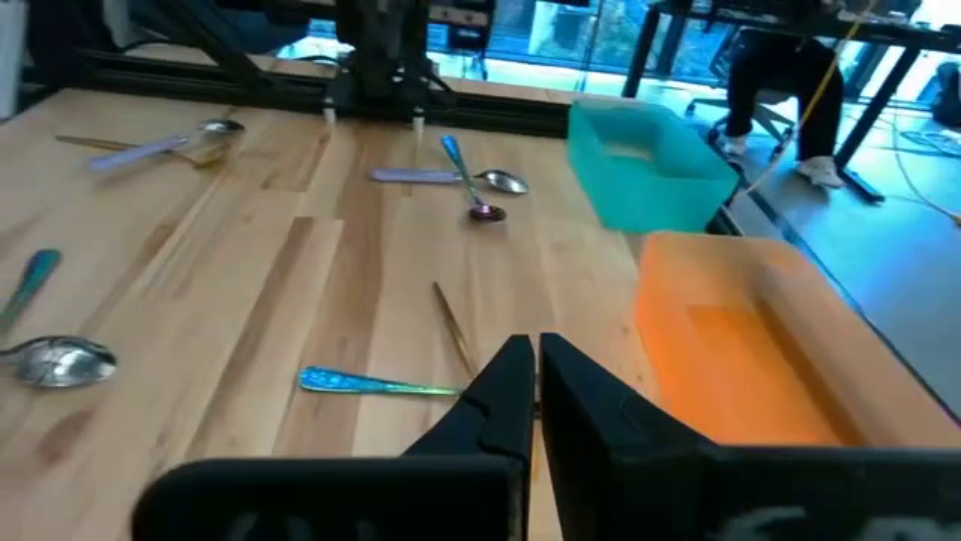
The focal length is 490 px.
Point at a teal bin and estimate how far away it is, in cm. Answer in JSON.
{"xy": [658, 182], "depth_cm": 44.9}
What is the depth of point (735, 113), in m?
2.830
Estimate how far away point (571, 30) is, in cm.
333.0
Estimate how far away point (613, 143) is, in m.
0.619
